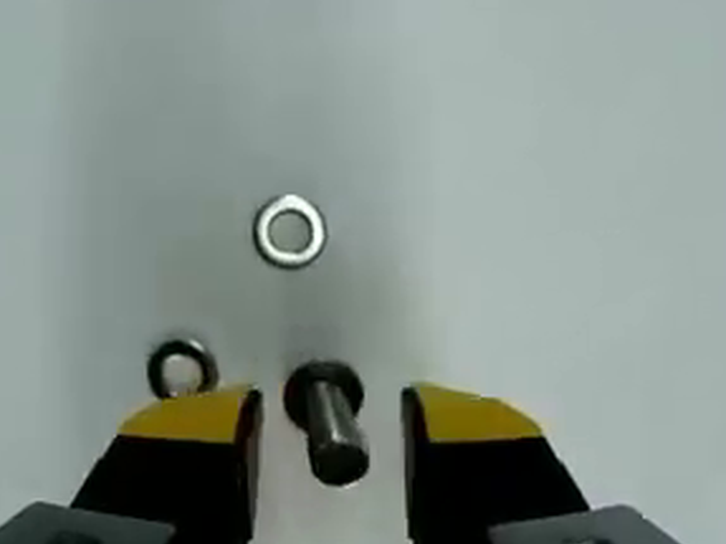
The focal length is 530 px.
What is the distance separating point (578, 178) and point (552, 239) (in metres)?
0.021

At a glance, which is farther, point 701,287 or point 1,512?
point 701,287

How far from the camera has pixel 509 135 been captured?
149mm

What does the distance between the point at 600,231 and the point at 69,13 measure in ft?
0.586

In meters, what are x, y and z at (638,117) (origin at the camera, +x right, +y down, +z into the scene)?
(0.093, -0.046, 0.156)

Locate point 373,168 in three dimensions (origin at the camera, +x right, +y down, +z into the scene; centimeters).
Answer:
(0.3, -2.8, 14.4)

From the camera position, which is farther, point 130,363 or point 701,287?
point 701,287

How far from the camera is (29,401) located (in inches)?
5.11

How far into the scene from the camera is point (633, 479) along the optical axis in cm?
15.4

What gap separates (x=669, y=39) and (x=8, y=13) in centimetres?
23.3

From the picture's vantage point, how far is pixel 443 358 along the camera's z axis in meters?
0.145

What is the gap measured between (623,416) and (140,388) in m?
0.144

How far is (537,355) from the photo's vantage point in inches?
5.87

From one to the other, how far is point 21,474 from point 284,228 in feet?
0.362

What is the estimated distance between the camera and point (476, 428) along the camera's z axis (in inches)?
3.74

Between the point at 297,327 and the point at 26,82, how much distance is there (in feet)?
0.360

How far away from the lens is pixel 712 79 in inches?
6.41

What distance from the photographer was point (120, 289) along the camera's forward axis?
0.134 metres

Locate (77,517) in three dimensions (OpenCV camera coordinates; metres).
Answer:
(-0.040, 0.039, 0.065)

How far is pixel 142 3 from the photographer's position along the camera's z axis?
0.446 ft
